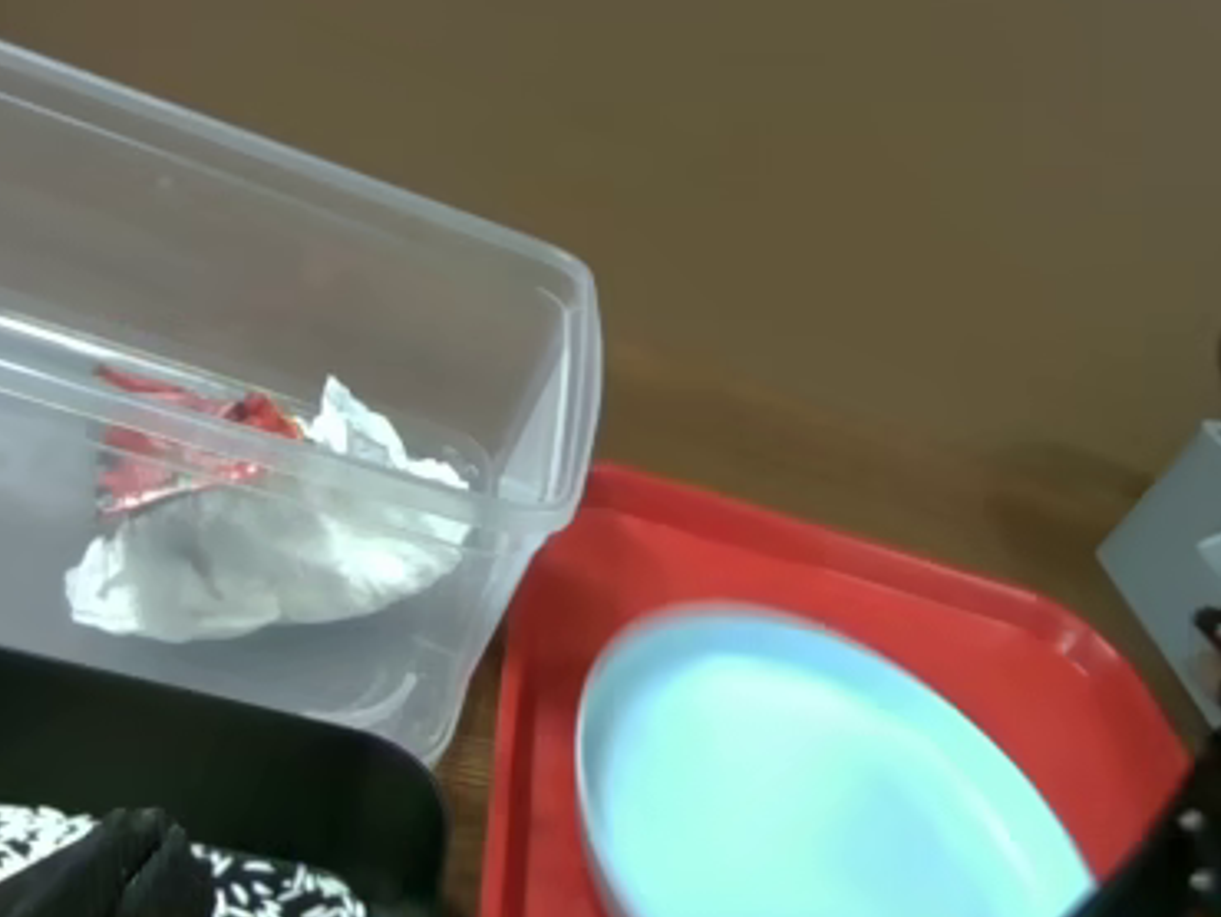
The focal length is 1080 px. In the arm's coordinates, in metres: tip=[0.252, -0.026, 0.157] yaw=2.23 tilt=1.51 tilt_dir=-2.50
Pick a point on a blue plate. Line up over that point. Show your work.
Blue plate: pixel (833, 859)
Spot straight below the gripper: below the picture
Gap right in the picture ≈ 0.110 m
Gap up in the picture ≈ 0.173 m
Picture right, in the arm's axes = (cos(yaw), sin(yaw)) = (cos(2.23), sin(2.23)) = (-0.612, 0.790)
Picture up, in the arm's axes = (-sin(yaw), cos(yaw)) = (-0.790, -0.612)
Move = gap right * picture right + gap up * picture up = 0.110 * (-0.612, 0.790) + 0.173 * (-0.790, -0.612) = (-0.204, -0.019) m
Goal = tip + move = (0.252, -0.026) + (-0.204, -0.019) = (0.048, -0.045) m
Length of the move = sqrt((-0.204)^2 + (-0.019)^2) = 0.205 m
Lined up before moving (within 0.02 m)? 0.205 >= 0.02, so no
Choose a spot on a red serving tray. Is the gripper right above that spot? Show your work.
Red serving tray: pixel (664, 545)
Spot straight below the gripper: below the picture
Gap right in the picture ≈ 0.045 m
Gap up in the picture ≈ 0.322 m
Picture right, in the arm's axes = (cos(yaw), sin(yaw)) = (cos(2.23), sin(2.23)) = (-0.612, 0.790)
Picture up, in the arm's axes = (-sin(yaw), cos(yaw)) = (-0.790, -0.612)
Move = gap right * picture right + gap up * picture up = 0.045 * (-0.612, 0.790) + 0.322 * (-0.790, -0.612) = (-0.282, -0.162) m
Goal = tip + move = (0.252, -0.026) + (-0.282, -0.162) = (-0.030, -0.188) m
Length of the move = sqrt((-0.282)^2 + (-0.162)^2) = 0.325 m
Lined up (within 0.02 m)? 0.325 >= 0.02, so no
